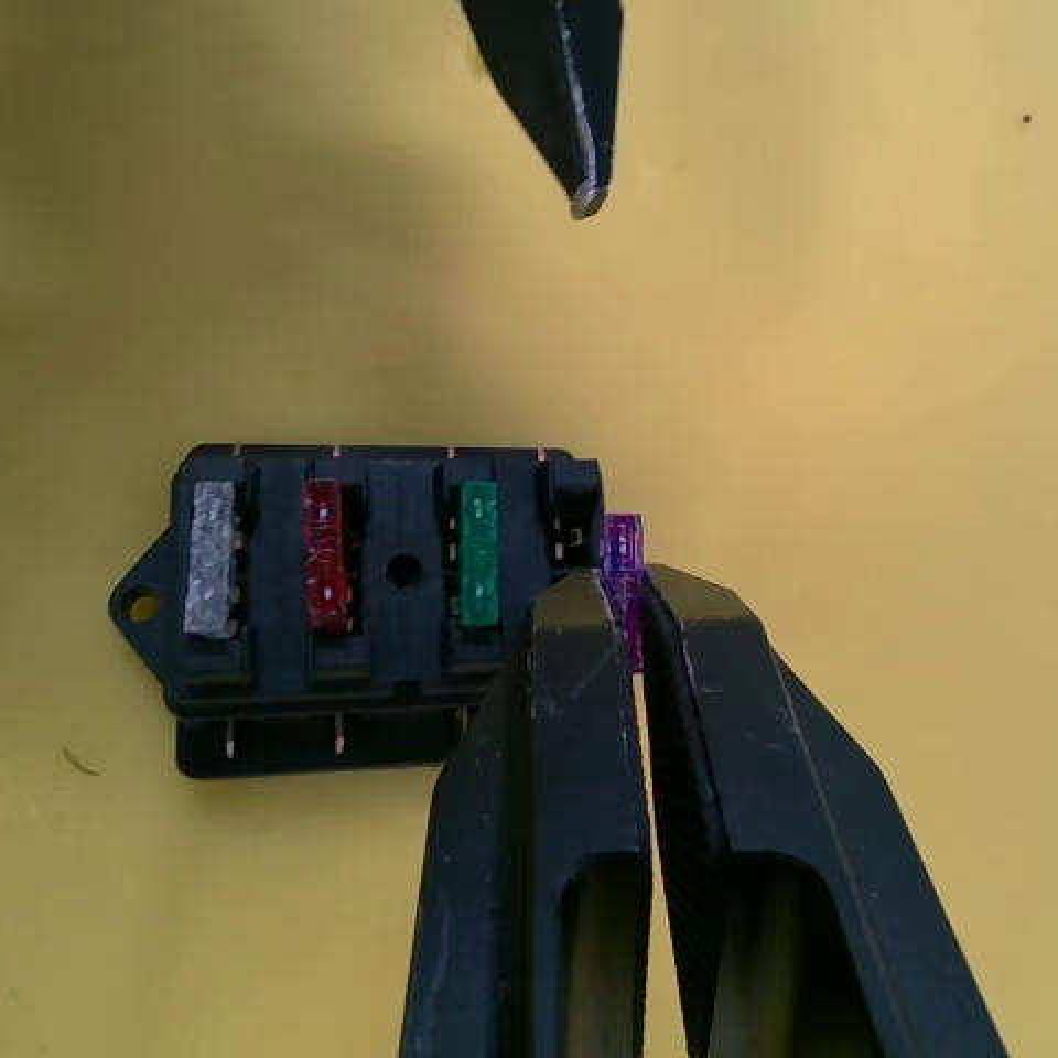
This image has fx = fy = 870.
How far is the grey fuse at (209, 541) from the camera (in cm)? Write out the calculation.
Physical size: about 2.3 cm
Edges: (209, 481), (209, 638)
Apparent size = 638 - 481 = 157 px
Depth = focal length * physical size / apparent size = 870 * 2.3 / 157 = 12.7 cm
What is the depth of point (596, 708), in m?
0.069
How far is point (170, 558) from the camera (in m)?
0.132
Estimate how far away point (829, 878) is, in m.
0.059
